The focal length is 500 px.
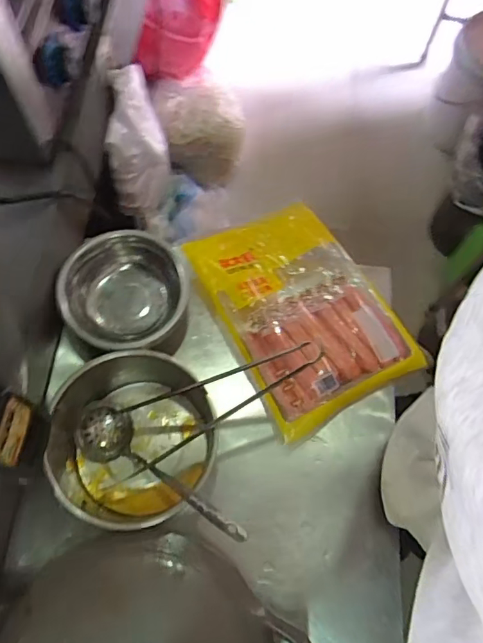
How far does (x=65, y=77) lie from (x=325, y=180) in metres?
1.186

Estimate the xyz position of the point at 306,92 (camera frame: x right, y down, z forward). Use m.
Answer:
(0.247, -0.879, 1.919)

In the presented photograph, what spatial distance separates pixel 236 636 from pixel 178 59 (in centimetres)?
149.7

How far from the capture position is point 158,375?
673 mm

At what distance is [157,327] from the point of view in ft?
2.120

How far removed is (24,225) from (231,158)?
3.385 ft

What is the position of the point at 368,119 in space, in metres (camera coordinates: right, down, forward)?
(0.447, -0.714, 1.767)

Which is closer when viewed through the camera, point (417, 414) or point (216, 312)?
point (417, 414)

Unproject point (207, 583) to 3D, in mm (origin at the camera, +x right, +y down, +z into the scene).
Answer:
(-37, 281, 536)

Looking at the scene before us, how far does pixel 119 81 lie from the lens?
2.582 ft

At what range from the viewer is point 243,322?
67.5 centimetres

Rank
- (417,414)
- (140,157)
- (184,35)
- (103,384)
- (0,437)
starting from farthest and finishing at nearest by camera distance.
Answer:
(184,35)
(140,157)
(103,384)
(417,414)
(0,437)

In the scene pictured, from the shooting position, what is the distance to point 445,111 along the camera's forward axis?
5.344 ft

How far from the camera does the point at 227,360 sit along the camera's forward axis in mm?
682

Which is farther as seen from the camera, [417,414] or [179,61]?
[179,61]

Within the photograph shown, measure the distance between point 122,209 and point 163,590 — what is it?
0.658m

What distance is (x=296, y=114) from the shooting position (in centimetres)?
171.7

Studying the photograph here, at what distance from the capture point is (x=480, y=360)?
31.1 centimetres

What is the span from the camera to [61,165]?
638 millimetres

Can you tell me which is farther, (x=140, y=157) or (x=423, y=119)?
(x=423, y=119)

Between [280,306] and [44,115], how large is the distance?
14.82 inches

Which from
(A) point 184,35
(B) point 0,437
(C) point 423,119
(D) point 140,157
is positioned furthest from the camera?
(C) point 423,119

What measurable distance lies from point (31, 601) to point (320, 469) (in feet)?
1.186
